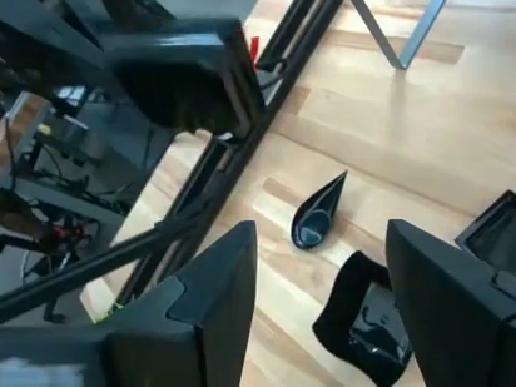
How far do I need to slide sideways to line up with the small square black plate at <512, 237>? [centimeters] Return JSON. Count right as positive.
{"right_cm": 16.6}
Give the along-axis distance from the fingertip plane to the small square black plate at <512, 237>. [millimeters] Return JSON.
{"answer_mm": 190}
